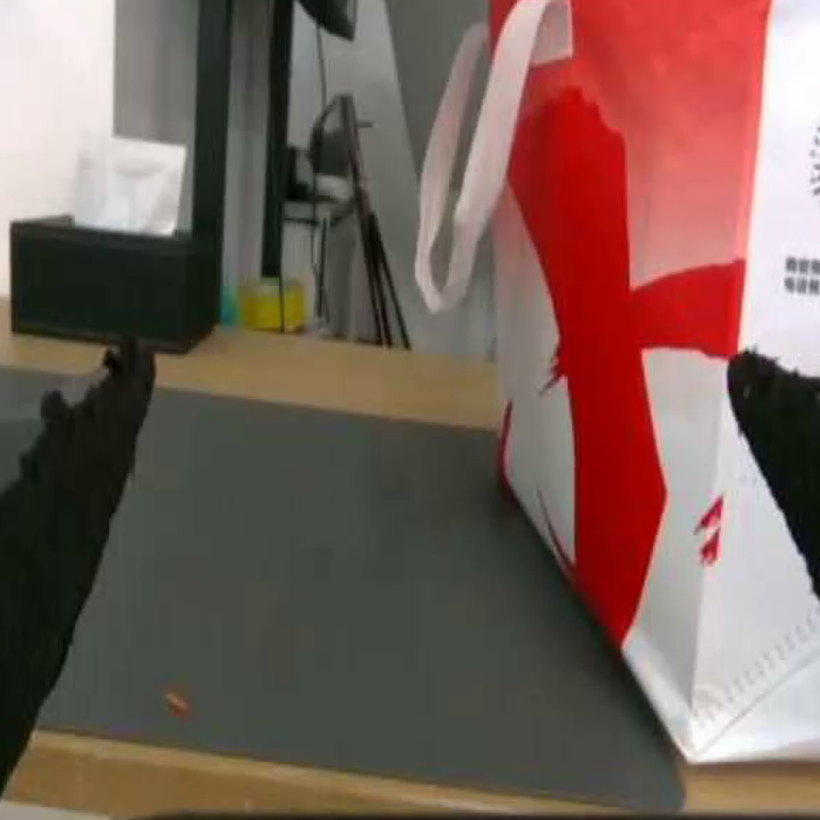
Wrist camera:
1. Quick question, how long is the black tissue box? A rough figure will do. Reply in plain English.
I'd guess 23cm.
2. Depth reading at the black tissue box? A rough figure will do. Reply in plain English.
Approximately 76cm.
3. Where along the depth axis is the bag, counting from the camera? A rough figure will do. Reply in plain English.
Around 26cm.
